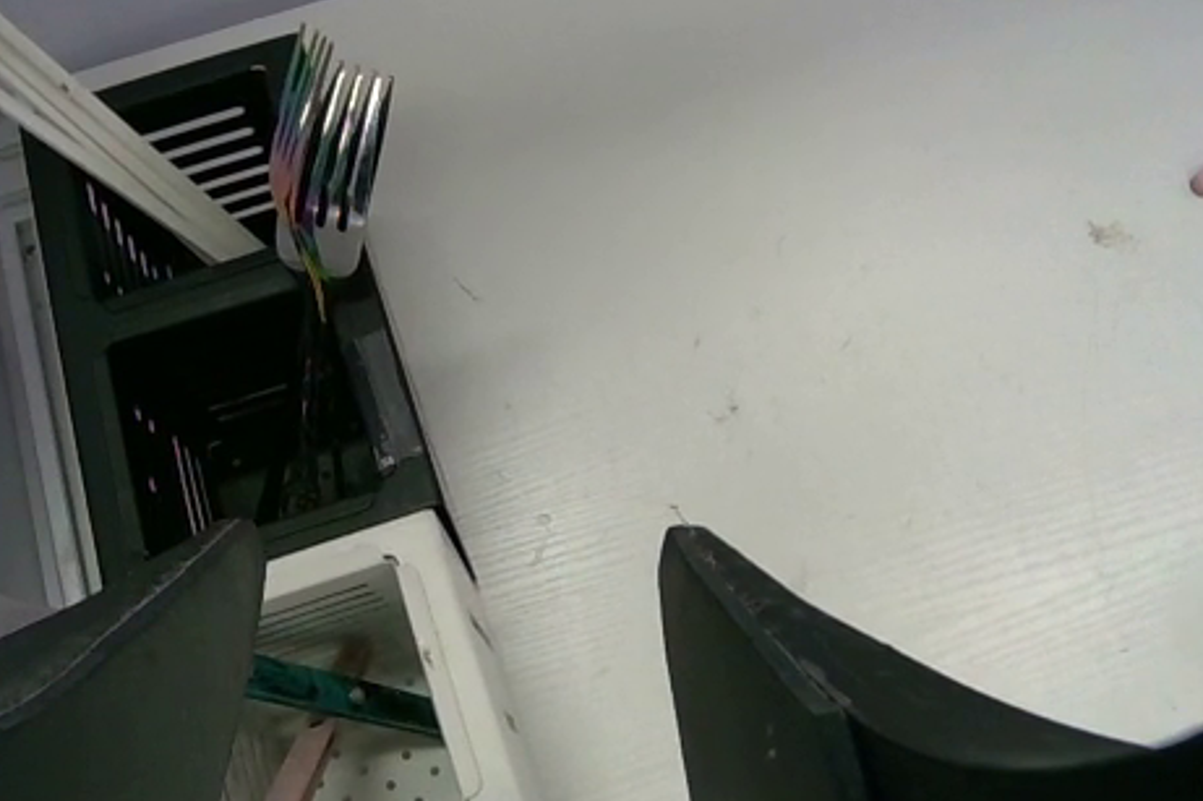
- Is the gripper opening of 5 centimetres too narrow to fit around the iridescent fork at (335, 155)?
a: Yes b: No
- b
- Which lateral direction should the black caddy at (230, 403) be displaced in so that it is horizontally centred in the frame, the camera remaining stationary?
a: left b: right
- b
- Choose right or left: which way should the iridescent fork at (335, 155) move to be centred horizontally in this photo?
a: right b: left
- a
